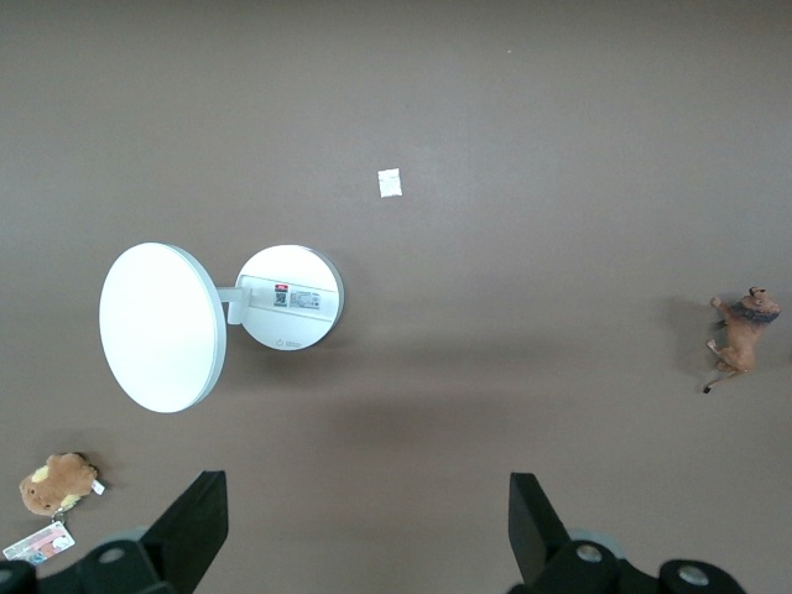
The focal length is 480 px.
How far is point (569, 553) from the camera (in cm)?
10.5
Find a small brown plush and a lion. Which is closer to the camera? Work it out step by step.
Small brown plush: at (58, 483), depth ≈ 56.2 cm
Lion: at (746, 321), depth ≈ 50.7 cm
Comparison: 50.7 < 56.2
Closer: lion
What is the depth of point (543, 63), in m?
0.523
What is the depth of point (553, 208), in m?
0.540
